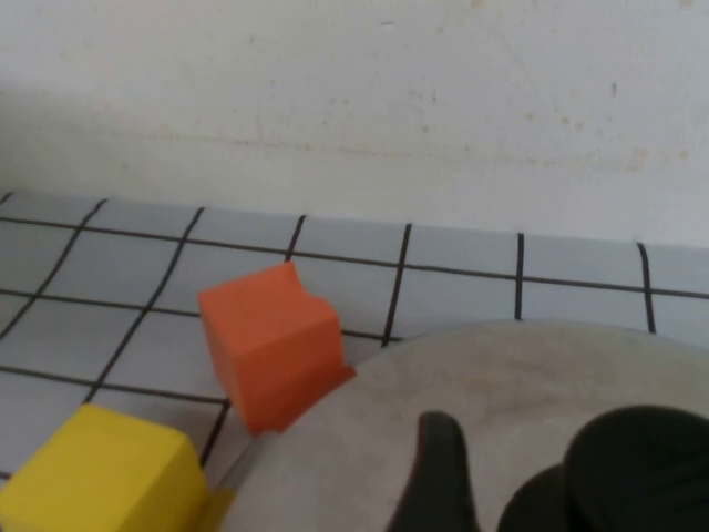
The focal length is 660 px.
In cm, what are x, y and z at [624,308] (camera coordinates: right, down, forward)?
(11.7, 1.5, 28.1)

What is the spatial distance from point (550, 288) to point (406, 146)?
0.291ft

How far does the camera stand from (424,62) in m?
0.269

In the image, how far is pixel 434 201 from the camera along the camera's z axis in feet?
1.038

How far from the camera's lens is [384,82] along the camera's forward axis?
10.98 inches

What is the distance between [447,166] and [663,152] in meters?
0.088

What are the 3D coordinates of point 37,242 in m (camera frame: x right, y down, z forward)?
(-0.155, -0.016, 0.338)

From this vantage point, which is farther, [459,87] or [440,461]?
[459,87]

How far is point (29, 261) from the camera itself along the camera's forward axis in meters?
0.328

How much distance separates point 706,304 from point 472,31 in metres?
0.149

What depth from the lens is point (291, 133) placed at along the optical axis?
1.006 ft

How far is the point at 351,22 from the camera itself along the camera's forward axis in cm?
26.4

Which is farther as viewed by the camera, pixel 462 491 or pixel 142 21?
pixel 142 21

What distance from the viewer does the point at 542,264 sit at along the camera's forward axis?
0.302 m

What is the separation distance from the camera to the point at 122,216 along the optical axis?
351 millimetres

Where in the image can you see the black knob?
(637, 464)

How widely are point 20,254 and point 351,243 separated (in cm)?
16.4
